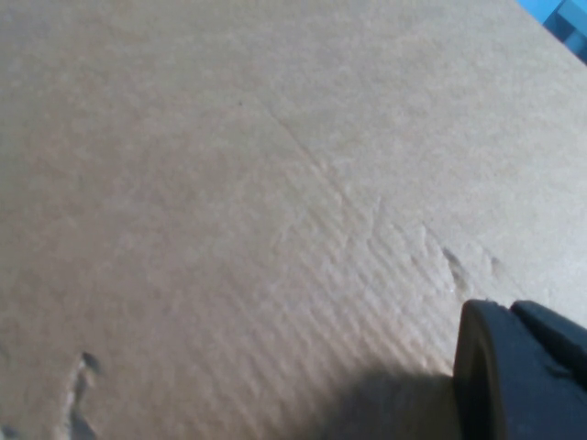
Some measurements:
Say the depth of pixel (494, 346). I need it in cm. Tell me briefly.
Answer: About 9.3 centimetres.
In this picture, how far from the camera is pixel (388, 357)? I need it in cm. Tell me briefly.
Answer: Maybe 12.0 centimetres.
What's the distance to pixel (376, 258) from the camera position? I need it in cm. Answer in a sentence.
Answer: It's roughly 13.5 centimetres from the lens.
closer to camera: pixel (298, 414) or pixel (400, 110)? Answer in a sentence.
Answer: The closer one is pixel (298, 414).
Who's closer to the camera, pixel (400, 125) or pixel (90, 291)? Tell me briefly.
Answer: Going with pixel (90, 291).
